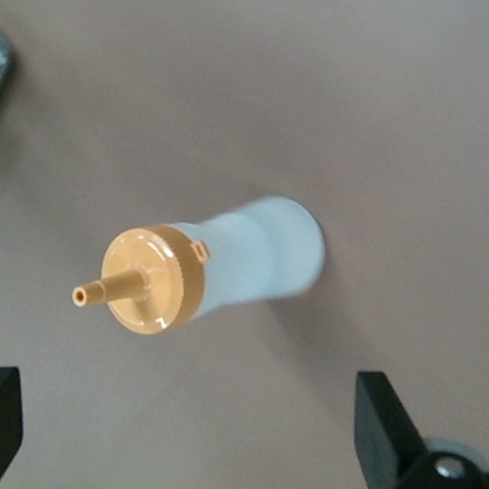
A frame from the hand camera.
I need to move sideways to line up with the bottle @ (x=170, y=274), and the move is 17 mm left.
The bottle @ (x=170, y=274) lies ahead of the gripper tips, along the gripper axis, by 106 mm.
